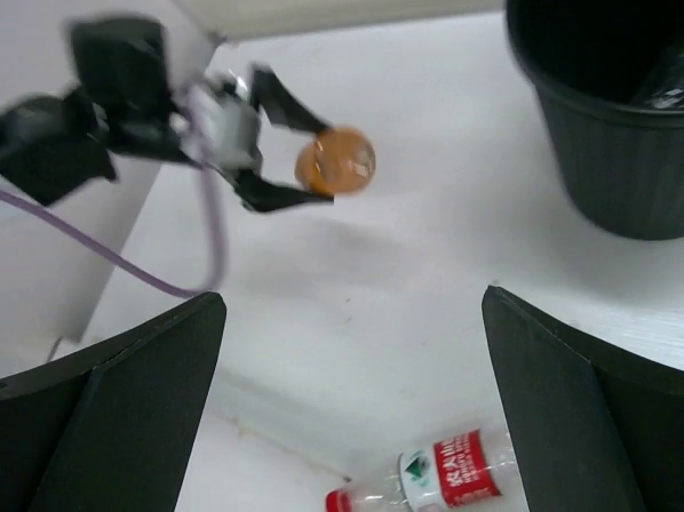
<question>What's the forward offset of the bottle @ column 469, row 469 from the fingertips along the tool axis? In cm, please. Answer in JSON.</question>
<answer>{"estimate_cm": 2.6}</answer>
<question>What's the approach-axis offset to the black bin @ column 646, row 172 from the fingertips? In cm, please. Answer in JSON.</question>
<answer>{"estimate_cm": 17.7}</answer>
